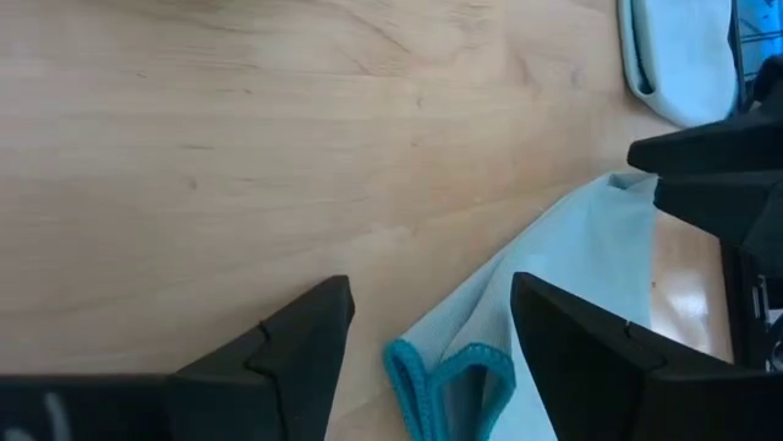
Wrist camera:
### Along the hand's own axes, what displacement gets it to the light blue microfiber towel located at (455, 365)? Use cm. Just the number. Positive means right and up and forward.
[0.6, -1.6, -1.1]

